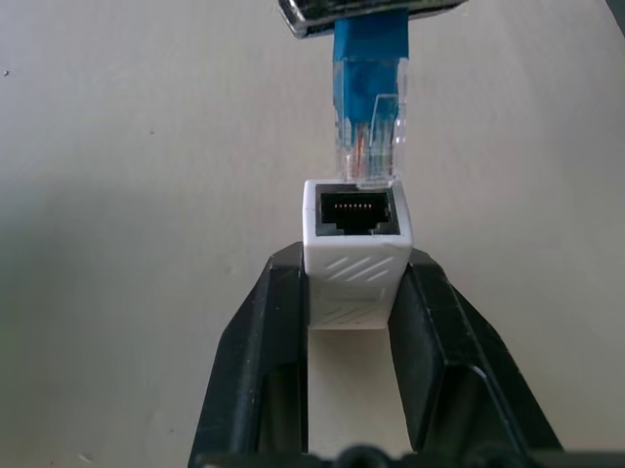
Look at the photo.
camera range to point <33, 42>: 4.9 in
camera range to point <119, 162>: 4.4 in
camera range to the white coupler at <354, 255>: 3.0 in
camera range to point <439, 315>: 2.7 in
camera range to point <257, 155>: 4.6 in
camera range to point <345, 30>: 2.4 in
